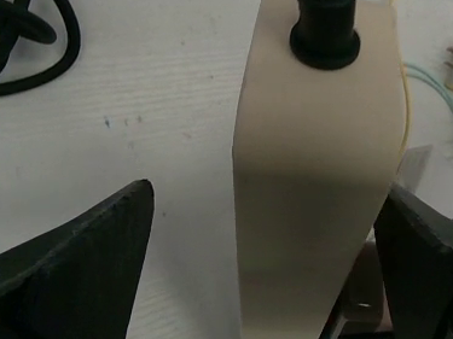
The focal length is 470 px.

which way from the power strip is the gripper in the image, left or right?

left

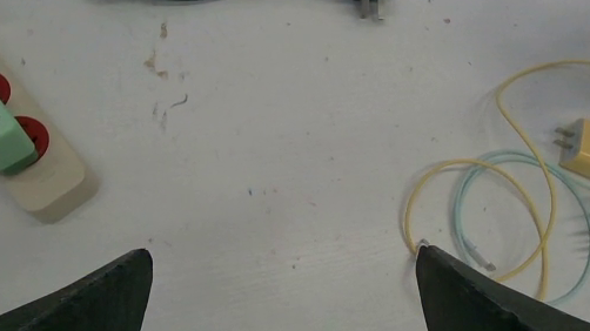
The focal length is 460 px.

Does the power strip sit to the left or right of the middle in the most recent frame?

left

